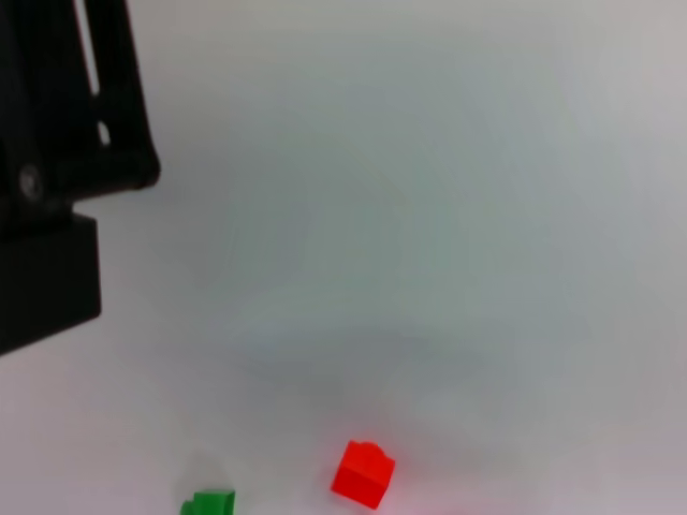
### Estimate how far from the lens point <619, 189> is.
0.235 m

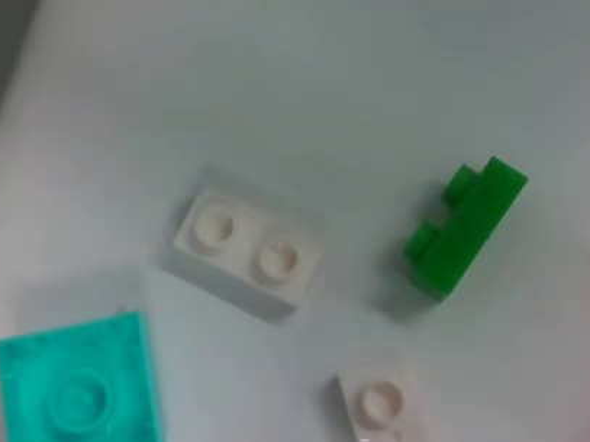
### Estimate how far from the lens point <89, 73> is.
0.212 m

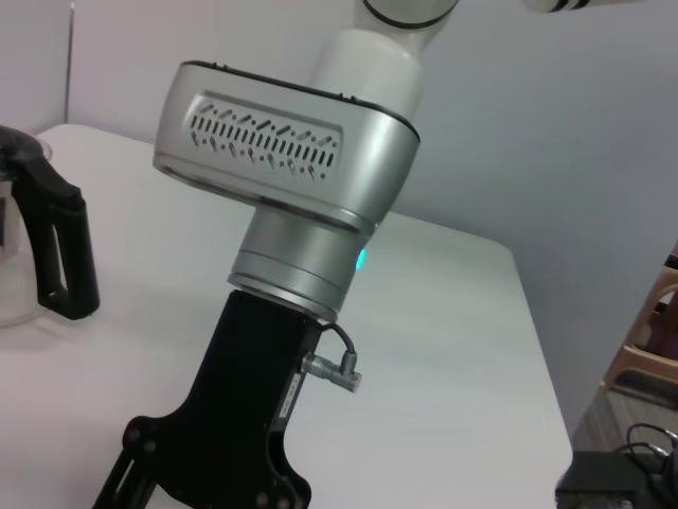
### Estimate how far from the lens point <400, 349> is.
0.554 m

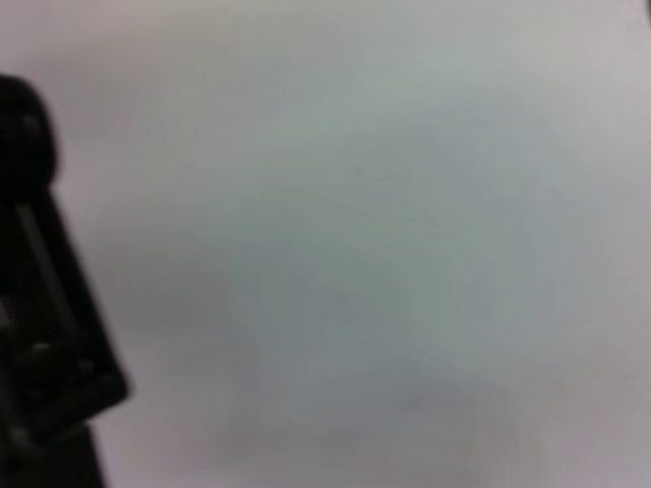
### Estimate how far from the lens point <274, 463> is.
0.220 m

